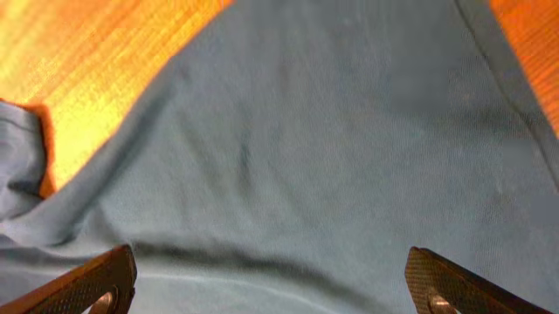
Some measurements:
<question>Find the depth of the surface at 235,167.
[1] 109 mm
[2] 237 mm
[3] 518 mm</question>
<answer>2</answer>
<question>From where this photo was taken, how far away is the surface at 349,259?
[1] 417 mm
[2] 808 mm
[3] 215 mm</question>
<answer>3</answer>
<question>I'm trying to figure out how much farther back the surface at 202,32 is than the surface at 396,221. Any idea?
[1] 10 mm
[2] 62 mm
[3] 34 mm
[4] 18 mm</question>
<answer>3</answer>
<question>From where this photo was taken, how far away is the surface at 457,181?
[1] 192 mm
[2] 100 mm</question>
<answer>1</answer>
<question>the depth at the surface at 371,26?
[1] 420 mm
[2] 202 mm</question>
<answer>2</answer>
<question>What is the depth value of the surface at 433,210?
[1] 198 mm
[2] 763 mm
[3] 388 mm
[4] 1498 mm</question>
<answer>1</answer>
